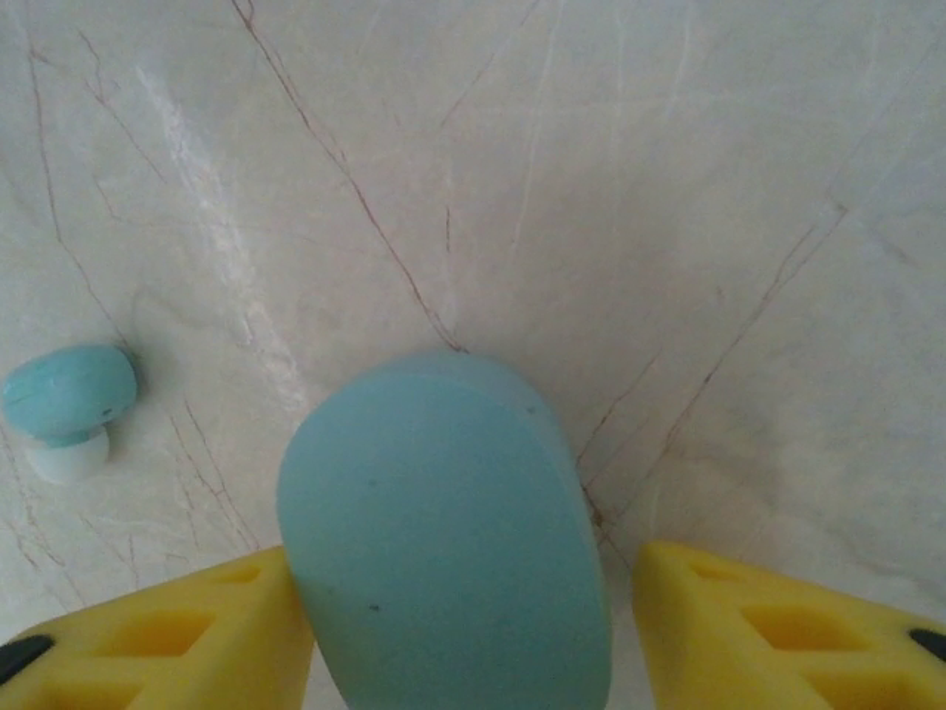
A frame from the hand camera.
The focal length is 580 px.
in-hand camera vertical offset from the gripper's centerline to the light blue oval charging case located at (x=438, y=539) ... up 2 centimetres
